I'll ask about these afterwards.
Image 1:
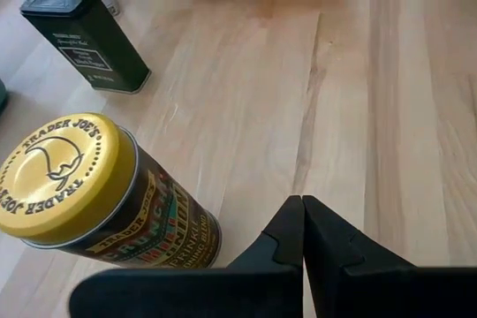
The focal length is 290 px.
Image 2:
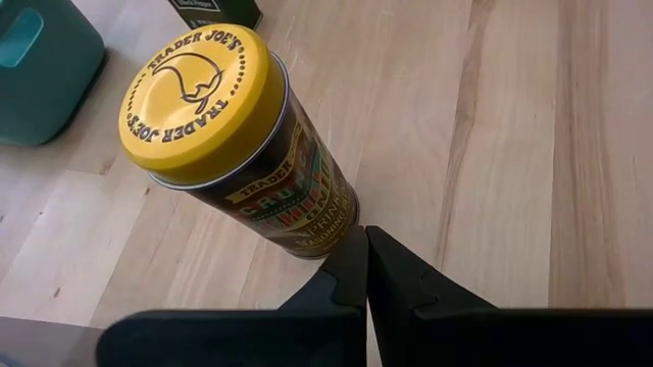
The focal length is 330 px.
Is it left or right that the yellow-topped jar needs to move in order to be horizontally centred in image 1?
Right
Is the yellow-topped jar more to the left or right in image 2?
Left
